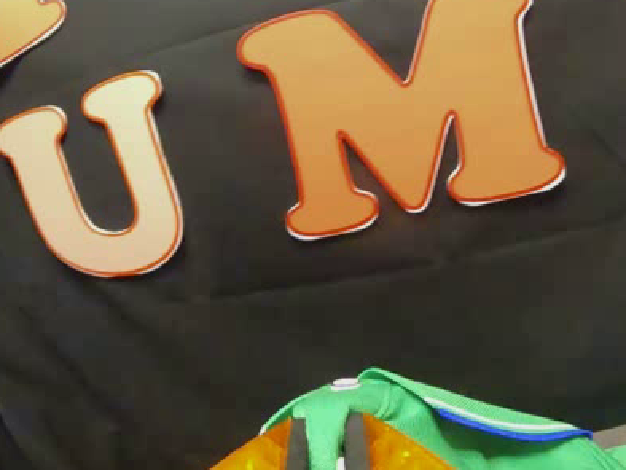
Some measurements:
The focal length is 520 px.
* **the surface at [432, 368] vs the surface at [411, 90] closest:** the surface at [411, 90]
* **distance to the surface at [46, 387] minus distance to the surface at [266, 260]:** 145 mm
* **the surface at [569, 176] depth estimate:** 636 mm
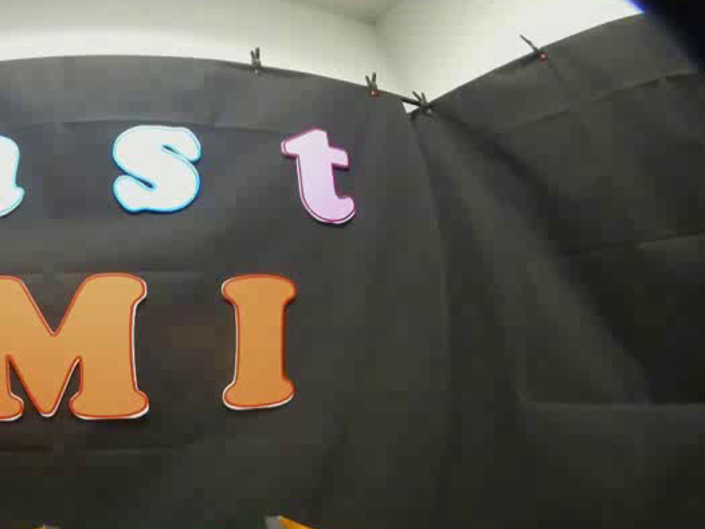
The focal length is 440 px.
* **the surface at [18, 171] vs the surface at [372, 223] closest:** the surface at [18, 171]
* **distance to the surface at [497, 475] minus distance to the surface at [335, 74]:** -443 mm
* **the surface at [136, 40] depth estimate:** 1099 mm
